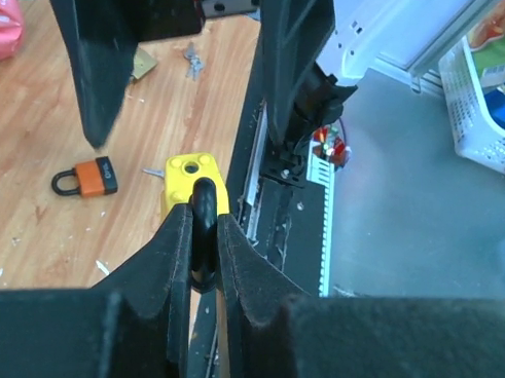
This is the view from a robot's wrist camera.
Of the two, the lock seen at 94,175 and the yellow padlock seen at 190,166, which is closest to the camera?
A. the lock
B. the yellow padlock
B.
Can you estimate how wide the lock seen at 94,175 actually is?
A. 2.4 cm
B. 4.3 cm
B.
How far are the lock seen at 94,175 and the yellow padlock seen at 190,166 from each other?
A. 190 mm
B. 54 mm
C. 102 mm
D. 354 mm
D.
